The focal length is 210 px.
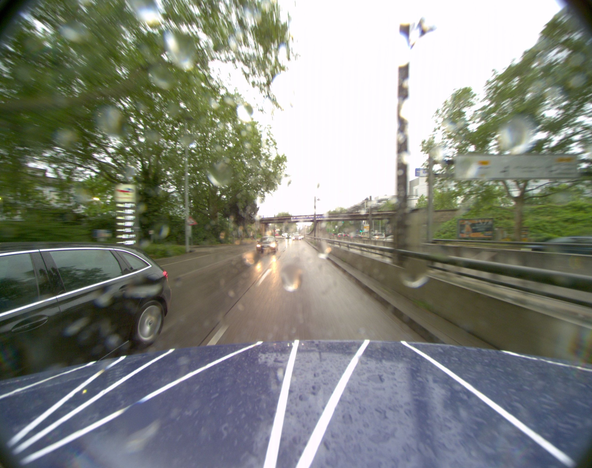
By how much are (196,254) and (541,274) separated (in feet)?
62.4

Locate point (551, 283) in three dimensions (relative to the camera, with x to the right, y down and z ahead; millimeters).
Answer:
(10060, 1879, 8237)

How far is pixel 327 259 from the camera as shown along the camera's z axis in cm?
1209

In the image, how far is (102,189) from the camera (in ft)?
87.7

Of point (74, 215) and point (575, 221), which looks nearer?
point (74, 215)

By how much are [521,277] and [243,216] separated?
41.4 meters

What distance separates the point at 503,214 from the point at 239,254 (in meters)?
41.4

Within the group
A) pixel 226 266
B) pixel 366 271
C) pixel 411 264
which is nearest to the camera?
pixel 411 264

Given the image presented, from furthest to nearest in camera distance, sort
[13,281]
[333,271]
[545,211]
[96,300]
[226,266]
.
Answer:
[545,211]
[226,266]
[333,271]
[96,300]
[13,281]

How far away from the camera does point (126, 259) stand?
116 inches

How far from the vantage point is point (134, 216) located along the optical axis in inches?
462

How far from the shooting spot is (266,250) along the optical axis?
1770cm

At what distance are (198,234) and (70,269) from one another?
86.1 feet

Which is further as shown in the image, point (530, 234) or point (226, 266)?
point (530, 234)

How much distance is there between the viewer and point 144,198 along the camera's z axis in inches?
944

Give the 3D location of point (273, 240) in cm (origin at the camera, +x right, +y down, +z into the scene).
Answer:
(-218, 36, 1933)

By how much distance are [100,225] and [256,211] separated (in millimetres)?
26094

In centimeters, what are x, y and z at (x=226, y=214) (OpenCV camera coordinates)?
(-1387, -431, 4076)

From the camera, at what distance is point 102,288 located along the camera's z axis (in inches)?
96.6

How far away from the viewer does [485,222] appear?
28633 millimetres

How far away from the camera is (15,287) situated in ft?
5.79

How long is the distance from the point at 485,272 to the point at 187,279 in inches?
576

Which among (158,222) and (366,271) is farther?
(158,222)
